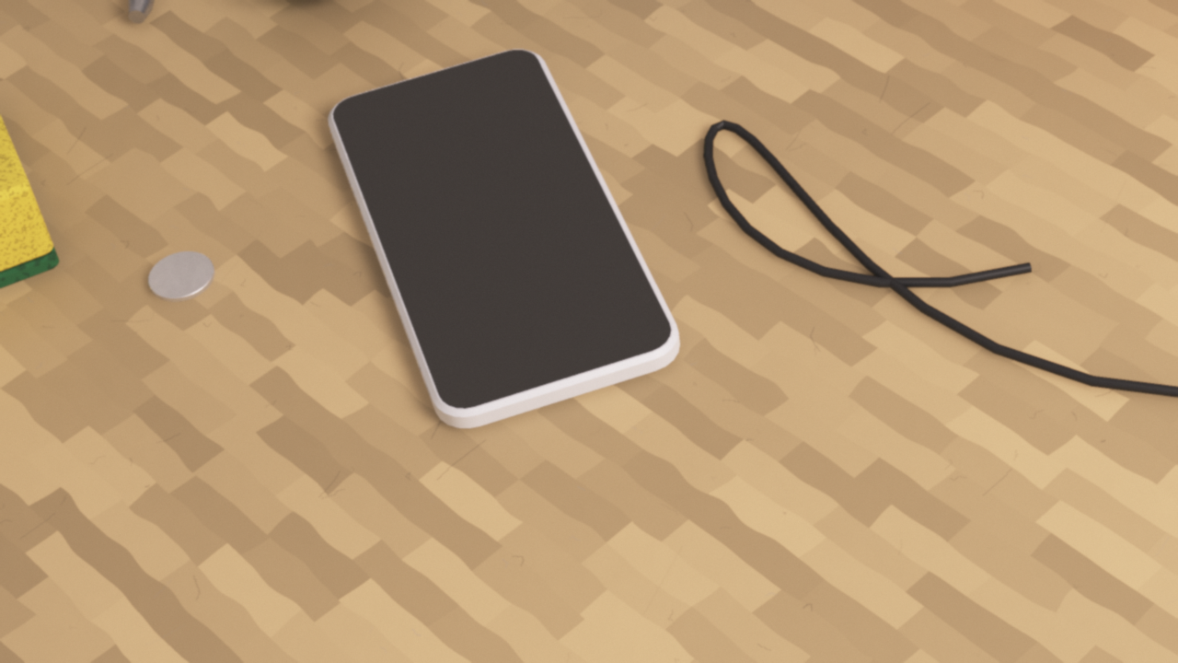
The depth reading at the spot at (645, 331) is 686 millimeters.
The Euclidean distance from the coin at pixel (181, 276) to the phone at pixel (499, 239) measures 104 millimeters.
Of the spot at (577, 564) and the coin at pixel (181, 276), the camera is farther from the coin at pixel (181, 276).
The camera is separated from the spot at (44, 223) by 736 millimeters.
